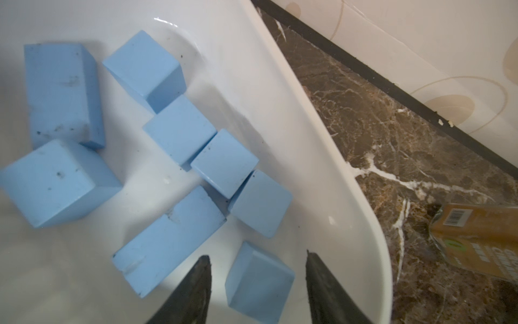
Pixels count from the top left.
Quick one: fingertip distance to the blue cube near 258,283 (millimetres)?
15 mm, roughly.

